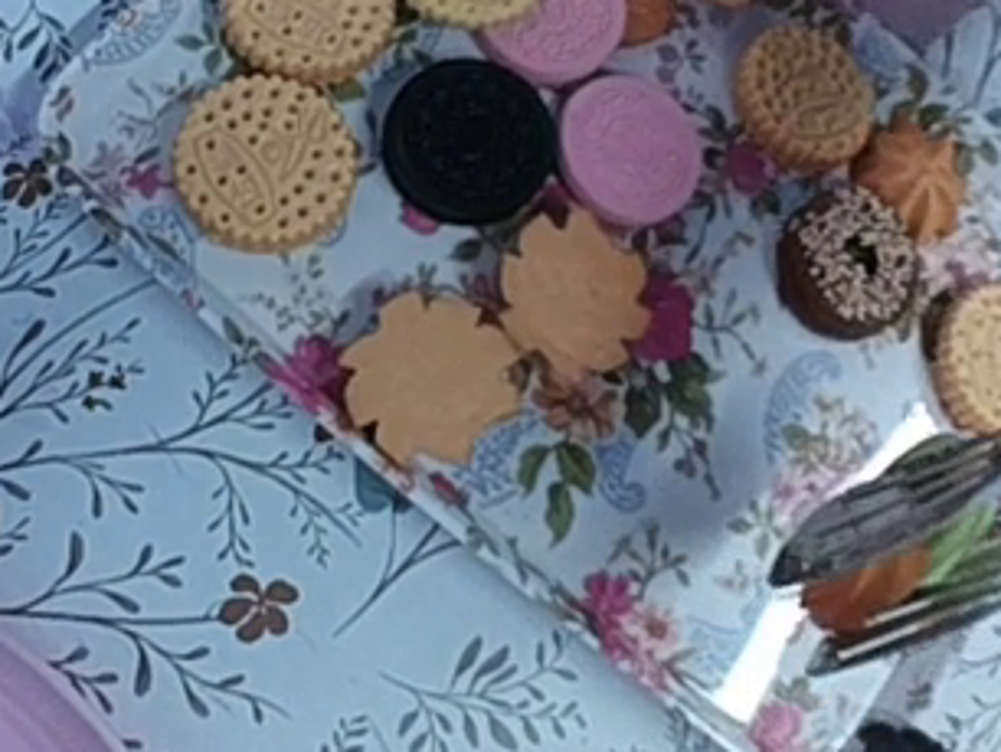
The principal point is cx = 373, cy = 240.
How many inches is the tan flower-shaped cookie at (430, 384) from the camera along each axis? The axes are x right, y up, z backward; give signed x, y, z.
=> (0.5, -1.4, -10.7)
